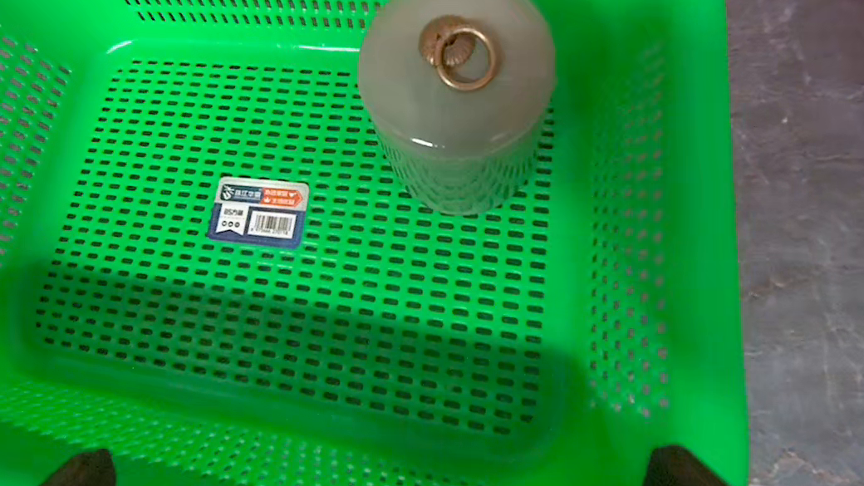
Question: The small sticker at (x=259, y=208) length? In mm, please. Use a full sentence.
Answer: Lengthwise, the small sticker at (x=259, y=208) comes in at around 55 millimetres.

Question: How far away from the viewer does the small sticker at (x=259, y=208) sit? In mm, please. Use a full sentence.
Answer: Along the camera's viewing axis, the small sticker at (x=259, y=208) is 313 millimetres out.

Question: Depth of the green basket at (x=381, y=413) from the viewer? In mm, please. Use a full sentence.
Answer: In camera coordinates, the green basket at (x=381, y=413) has a depth of 268 millimetres.

